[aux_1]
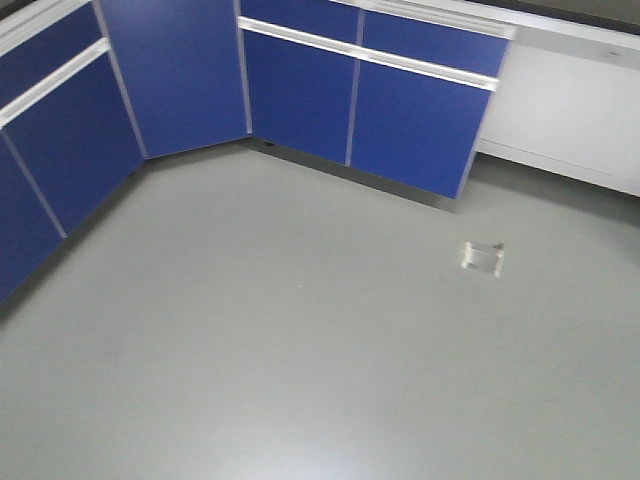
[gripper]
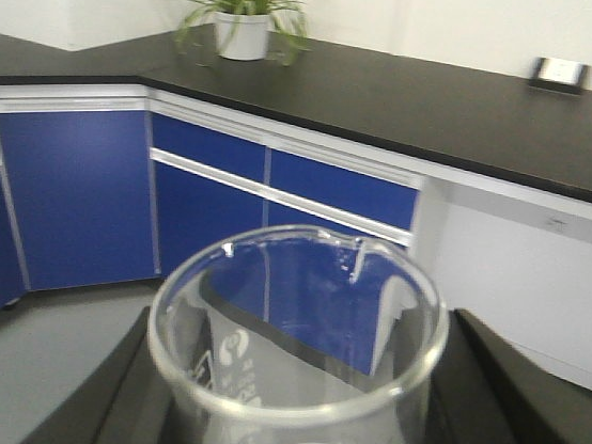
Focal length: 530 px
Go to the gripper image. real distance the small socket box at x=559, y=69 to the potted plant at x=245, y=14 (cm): 89
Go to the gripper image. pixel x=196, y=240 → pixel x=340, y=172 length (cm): 56
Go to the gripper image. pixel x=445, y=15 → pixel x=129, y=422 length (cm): 174
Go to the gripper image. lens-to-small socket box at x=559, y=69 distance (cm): 147
